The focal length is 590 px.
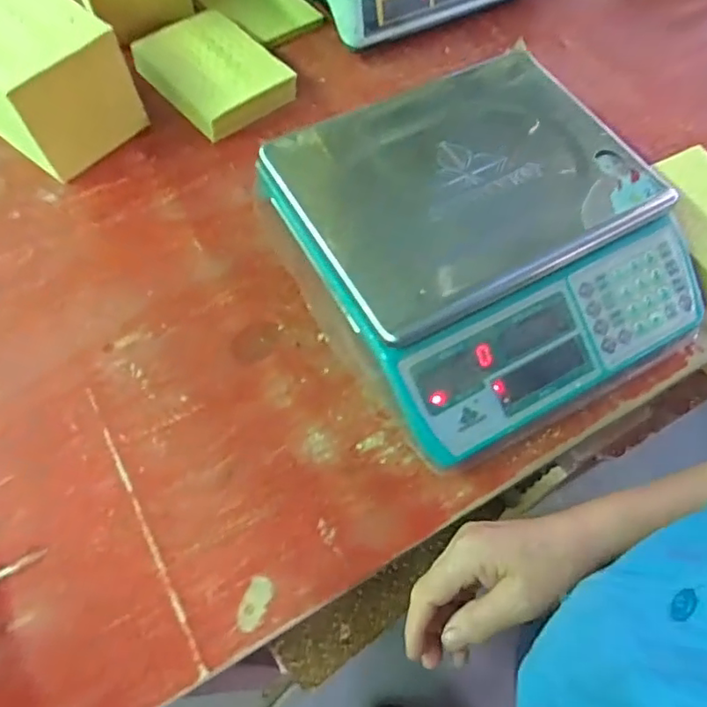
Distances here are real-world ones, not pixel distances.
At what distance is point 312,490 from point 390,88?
0.516 m

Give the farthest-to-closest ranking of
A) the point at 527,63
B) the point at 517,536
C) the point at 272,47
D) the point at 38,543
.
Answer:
the point at 272,47 > the point at 527,63 > the point at 38,543 > the point at 517,536

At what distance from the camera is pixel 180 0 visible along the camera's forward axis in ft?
2.314

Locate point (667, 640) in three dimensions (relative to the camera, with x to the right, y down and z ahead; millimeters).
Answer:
(138, 126, 255)

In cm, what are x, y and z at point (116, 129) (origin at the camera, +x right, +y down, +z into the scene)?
(-24.9, -23.6, 63.8)

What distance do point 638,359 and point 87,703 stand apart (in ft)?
1.630

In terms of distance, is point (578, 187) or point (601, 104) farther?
point (601, 104)

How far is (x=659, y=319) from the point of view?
0.514 meters

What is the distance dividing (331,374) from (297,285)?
9.3cm

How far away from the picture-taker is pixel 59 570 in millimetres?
455

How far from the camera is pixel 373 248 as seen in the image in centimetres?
47.5

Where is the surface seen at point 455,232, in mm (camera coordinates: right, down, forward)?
(86, -101, 495)

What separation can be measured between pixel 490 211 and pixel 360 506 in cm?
27.0

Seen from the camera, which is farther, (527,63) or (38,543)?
(527,63)

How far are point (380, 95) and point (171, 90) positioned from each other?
0.806 ft

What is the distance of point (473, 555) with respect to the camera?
38.0 centimetres

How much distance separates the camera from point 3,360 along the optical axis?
21.17 inches

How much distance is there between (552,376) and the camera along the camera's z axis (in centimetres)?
48.7

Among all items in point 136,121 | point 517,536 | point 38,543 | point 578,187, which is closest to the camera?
point 517,536

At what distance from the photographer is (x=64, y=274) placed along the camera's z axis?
57.9cm

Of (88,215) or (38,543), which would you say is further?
(88,215)

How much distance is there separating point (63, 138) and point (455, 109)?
0.381 m

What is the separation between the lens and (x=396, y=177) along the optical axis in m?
0.512
